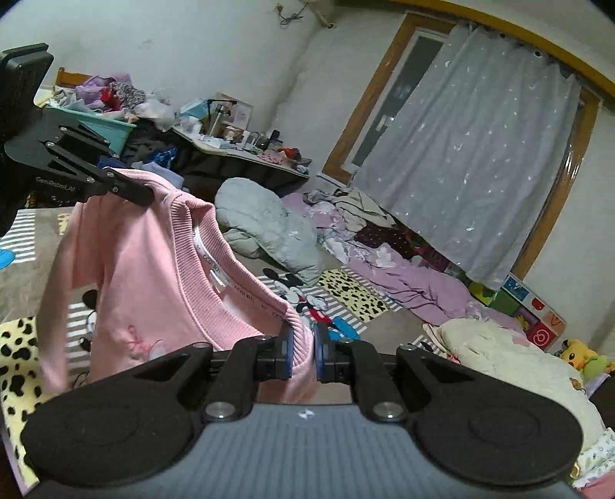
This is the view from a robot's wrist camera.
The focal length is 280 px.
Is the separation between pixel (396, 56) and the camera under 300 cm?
Yes.
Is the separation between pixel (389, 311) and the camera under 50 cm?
No.
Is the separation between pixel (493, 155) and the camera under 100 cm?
No.
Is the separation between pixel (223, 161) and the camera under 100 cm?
No.
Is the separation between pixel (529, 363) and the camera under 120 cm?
Yes.
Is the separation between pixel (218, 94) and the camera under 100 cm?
No.
